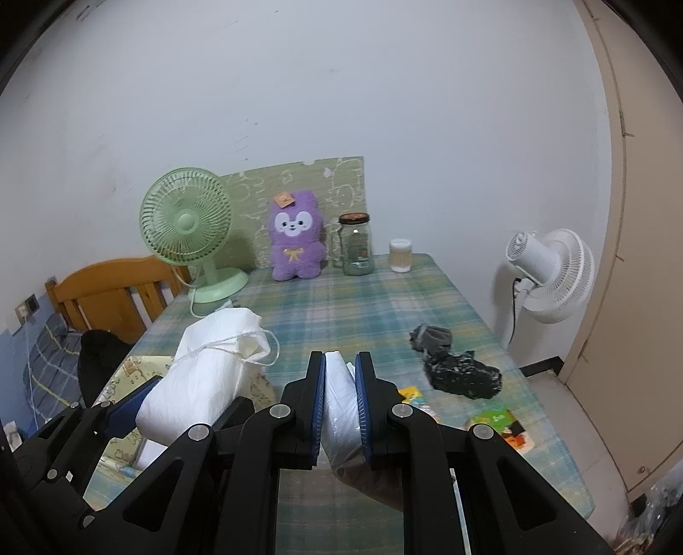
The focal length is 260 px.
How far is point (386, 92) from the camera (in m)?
0.519
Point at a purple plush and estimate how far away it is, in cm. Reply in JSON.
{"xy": [295, 226], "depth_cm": 60.6}
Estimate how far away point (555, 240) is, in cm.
57.2
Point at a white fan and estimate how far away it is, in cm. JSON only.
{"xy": [556, 263], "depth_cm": 53.7}
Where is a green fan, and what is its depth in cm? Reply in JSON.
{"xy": [186, 214], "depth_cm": 44.9}
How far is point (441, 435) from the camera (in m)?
0.064
